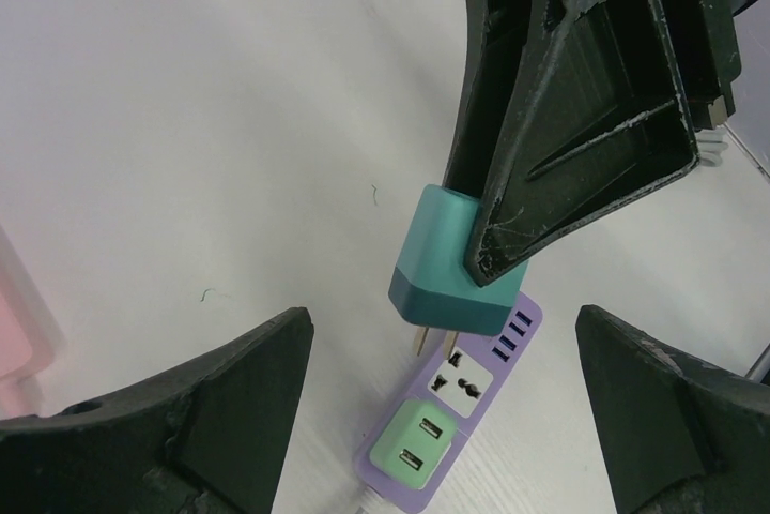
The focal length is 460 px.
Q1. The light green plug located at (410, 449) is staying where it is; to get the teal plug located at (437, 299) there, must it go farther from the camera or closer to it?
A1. farther

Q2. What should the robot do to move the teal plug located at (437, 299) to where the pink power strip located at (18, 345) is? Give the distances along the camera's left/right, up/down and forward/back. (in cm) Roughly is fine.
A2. left 22 cm; down 3 cm; forward 9 cm

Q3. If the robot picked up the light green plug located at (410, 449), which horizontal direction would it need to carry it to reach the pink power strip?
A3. left

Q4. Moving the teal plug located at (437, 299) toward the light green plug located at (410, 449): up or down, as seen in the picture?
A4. down

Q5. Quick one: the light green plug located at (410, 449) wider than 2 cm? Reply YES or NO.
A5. YES

